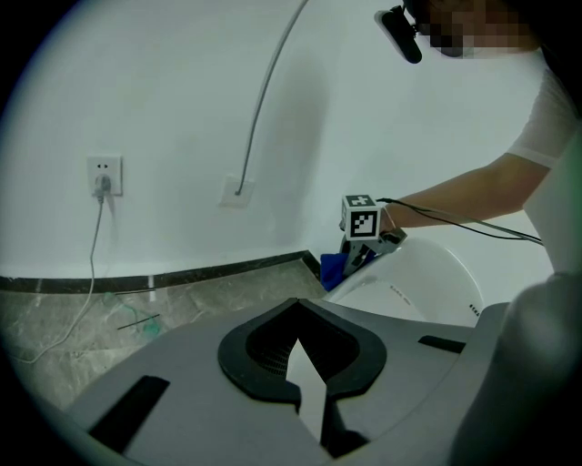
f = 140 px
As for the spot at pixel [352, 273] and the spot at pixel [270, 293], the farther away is the spot at pixel [270, 293].
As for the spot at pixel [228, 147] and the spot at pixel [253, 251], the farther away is the spot at pixel [253, 251].
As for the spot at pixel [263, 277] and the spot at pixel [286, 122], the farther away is the spot at pixel [263, 277].
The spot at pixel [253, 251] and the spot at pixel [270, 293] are 9 in apart.
